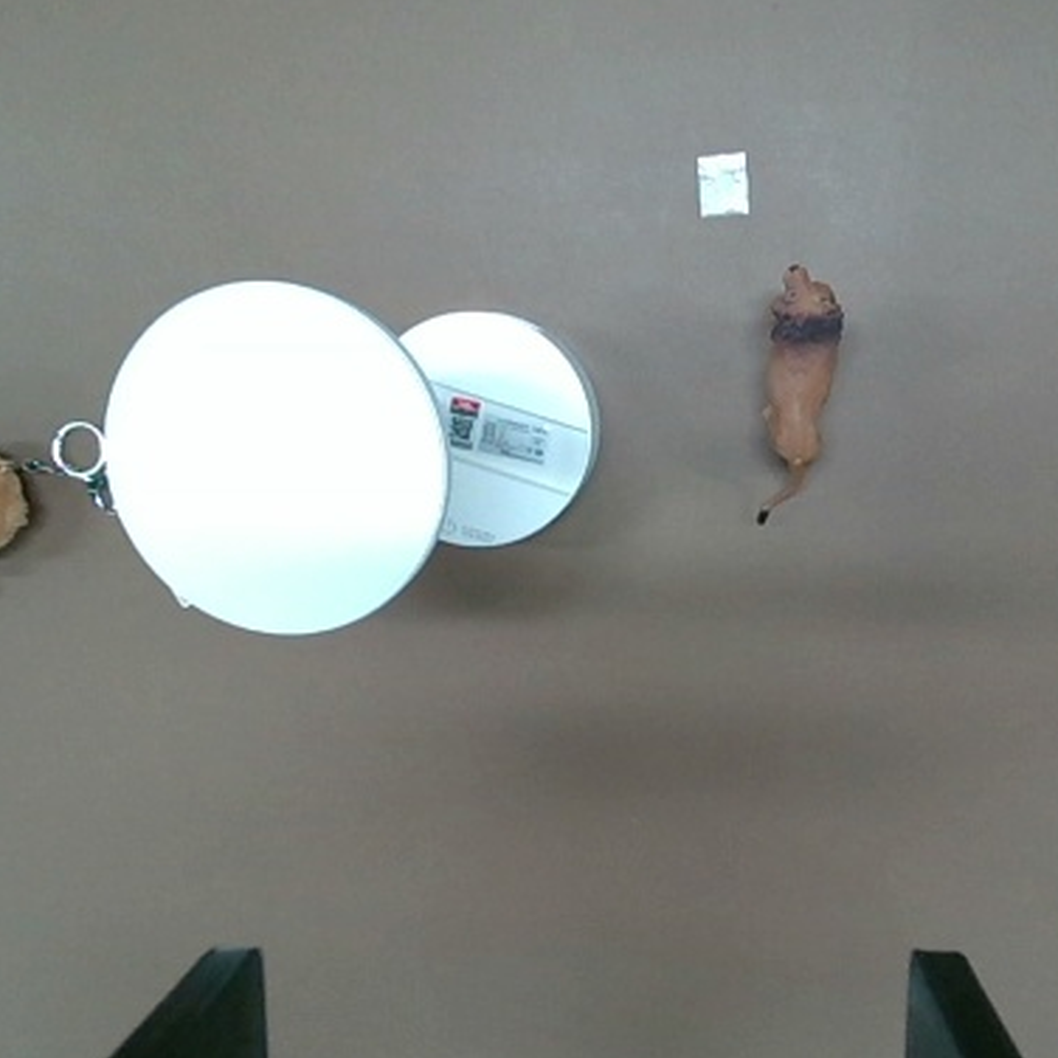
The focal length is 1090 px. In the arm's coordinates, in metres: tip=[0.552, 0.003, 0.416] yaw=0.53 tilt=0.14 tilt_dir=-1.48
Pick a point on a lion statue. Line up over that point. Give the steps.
Lion statue: pixel (803, 381)
Going straight down, the gripper lands at: (687, 507)
Error right in the image ≈ 0.057 m
Error up in the image ≈ 0.067 m
Image right, in the arm's axes = (cos(yaw), sin(yaw)) = (cos(0.53), sin(0.53)) = (0.863, 0.506)
Image up, in the arm's axes = (-sin(yaw), cos(yaw)) = (-0.506, 0.863)
Move = error right × image right + error up × image up = 0.057 × (0.863, 0.506) + 0.067 × (-0.506, 0.863) = (0.015, 0.087) m
New position = tip + move = (0.552, 0.003) + (0.015, 0.087) = (0.567, 0.090) m
Distance to move = √(0.015² + 0.087²) = 0.088 m
Already lined up (within 0.02 m)? 0.088 ≥ 0.02, so no
